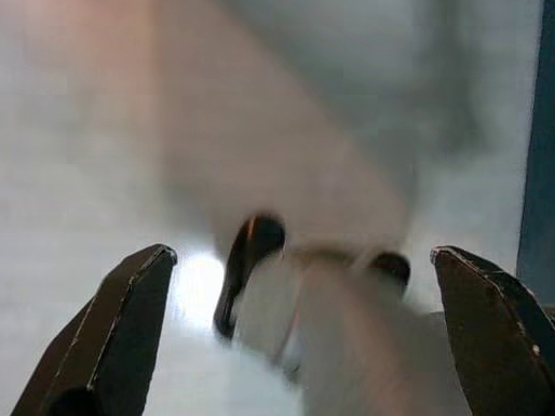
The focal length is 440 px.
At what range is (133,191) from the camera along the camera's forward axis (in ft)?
2.08

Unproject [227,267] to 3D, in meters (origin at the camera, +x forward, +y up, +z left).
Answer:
(0.651, -0.088, 0.075)

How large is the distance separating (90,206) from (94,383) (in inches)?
23.85

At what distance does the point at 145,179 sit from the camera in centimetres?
64.0

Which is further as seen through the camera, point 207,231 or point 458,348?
point 207,231

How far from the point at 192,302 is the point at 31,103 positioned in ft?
1.18

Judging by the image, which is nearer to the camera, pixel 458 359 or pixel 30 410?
pixel 30 410

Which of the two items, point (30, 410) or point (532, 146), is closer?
point (30, 410)

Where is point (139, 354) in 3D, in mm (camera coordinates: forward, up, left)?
(87, -29, 28)

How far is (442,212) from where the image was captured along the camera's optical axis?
684mm

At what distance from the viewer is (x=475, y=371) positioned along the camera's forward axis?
0.290ft

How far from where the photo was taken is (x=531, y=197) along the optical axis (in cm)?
73.3

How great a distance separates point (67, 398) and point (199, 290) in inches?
23.89

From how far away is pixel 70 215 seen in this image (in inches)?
24.43

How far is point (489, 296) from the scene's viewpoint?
0.289 ft

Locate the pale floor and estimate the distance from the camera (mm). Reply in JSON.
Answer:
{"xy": [48, 120], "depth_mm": 595}

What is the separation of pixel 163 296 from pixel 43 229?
1.951 ft

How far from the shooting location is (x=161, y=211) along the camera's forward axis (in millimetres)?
642
